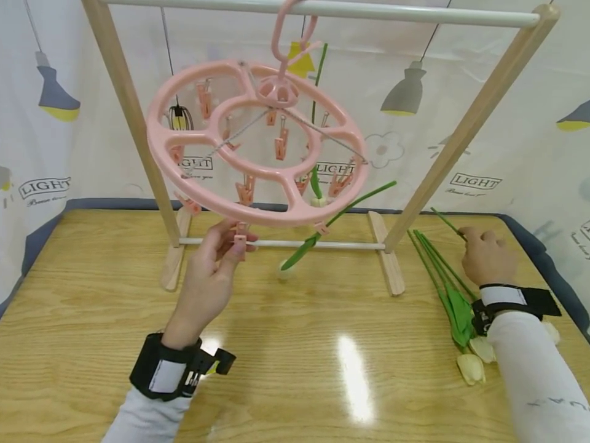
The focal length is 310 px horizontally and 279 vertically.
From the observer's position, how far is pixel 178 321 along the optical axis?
1.024 ft

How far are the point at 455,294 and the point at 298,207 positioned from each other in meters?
0.405

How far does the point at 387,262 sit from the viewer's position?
2.039 feet

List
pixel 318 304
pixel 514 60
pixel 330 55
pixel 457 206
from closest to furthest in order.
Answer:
pixel 514 60
pixel 330 55
pixel 318 304
pixel 457 206

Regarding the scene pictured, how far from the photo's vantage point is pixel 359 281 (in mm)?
598

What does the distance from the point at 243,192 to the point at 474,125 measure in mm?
306

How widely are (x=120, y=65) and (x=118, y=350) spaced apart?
1.467 ft

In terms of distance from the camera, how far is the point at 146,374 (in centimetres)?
29.2

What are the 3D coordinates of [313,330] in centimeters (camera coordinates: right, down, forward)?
(3.1, 20.4, 52.3)

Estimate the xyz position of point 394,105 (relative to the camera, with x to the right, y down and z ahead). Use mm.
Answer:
(171, -222, 541)

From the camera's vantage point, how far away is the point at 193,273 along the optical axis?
32.2 cm

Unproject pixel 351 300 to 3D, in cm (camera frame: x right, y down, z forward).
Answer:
(10.3, 16.0, 56.8)

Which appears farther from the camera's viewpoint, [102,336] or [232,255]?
[102,336]

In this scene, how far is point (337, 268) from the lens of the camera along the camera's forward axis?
2.013ft

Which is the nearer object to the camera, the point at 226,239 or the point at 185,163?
the point at 226,239

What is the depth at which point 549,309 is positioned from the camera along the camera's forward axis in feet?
1.382

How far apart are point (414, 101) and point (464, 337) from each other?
1.449 ft

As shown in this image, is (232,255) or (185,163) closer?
(232,255)

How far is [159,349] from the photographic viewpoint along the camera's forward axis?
29.7 cm

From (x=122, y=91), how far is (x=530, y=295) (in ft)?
1.934

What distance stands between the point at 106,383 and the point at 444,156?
0.608 m

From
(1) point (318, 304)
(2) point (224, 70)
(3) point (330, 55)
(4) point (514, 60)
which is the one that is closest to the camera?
(4) point (514, 60)

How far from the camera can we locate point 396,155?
617mm
